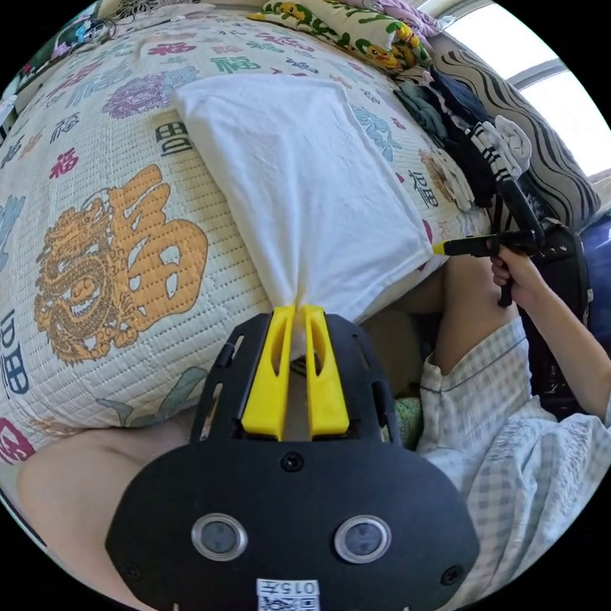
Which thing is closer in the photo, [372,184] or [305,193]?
[305,193]

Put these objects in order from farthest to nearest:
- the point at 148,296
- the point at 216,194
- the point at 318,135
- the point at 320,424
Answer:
the point at 318,135
the point at 216,194
the point at 148,296
the point at 320,424

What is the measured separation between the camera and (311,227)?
0.754 feet

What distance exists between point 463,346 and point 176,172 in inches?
21.18

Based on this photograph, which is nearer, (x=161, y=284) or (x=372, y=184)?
(x=161, y=284)

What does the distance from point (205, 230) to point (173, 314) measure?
0.09 meters

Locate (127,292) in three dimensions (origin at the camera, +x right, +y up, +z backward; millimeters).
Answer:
(-168, 12, -146)

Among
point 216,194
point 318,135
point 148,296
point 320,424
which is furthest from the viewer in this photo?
point 318,135

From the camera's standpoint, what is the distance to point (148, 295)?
155 mm

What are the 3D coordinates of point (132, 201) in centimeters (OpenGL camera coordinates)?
(-19.0, 11.5, -15.5)

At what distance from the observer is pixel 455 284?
1.354 ft

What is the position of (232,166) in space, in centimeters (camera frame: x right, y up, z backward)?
(-8.3, 16.0, -19.1)

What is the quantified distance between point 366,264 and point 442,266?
0.36 m

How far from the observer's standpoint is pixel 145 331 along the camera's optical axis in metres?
0.15

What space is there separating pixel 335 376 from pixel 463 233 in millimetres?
632

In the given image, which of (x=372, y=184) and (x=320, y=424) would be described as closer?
(x=320, y=424)

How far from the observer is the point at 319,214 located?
0.778ft

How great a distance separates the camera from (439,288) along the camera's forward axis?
49.1cm

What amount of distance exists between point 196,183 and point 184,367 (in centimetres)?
20.2

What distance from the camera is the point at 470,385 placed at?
26.0 centimetres

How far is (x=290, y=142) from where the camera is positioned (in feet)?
0.73

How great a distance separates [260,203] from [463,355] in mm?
420

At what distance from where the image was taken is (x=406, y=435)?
0.880 feet
